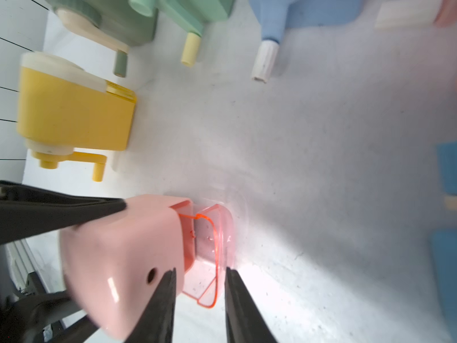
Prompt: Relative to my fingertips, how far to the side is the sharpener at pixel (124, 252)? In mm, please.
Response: left: 36 mm

